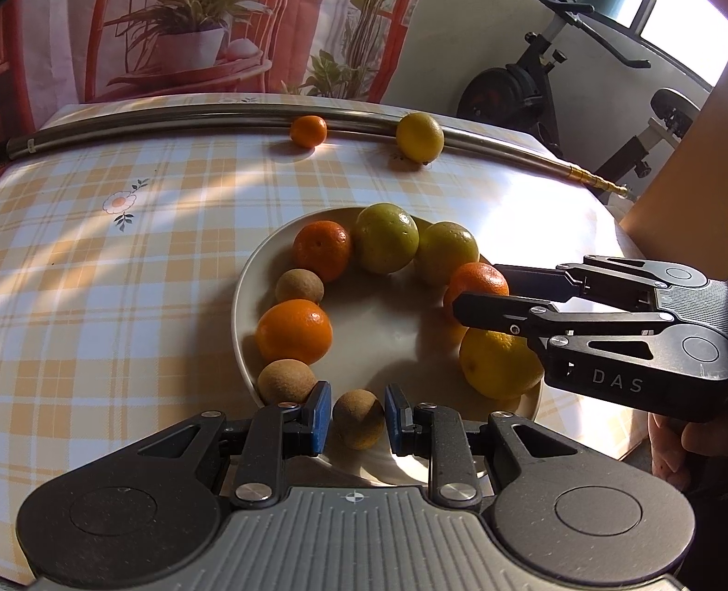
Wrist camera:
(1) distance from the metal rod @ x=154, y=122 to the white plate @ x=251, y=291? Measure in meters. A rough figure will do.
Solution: 0.27
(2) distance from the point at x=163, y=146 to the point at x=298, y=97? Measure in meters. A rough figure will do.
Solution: 0.23
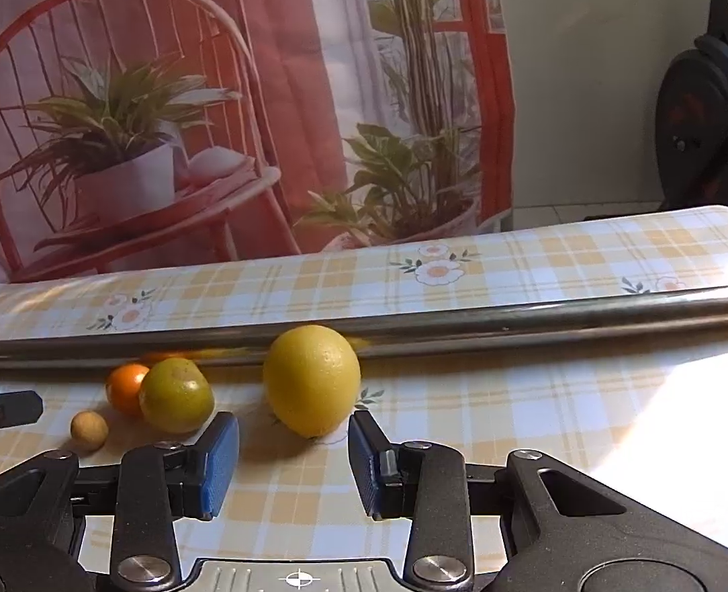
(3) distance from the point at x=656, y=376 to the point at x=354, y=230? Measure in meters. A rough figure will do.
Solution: 0.64
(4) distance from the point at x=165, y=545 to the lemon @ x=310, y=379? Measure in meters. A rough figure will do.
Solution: 0.20
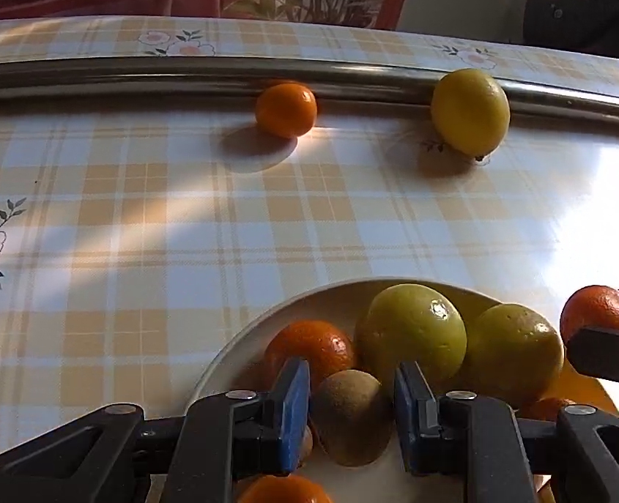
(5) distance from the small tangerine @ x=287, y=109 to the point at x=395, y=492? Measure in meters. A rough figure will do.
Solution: 0.23
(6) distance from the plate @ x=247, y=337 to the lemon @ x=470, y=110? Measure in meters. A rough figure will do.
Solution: 0.22
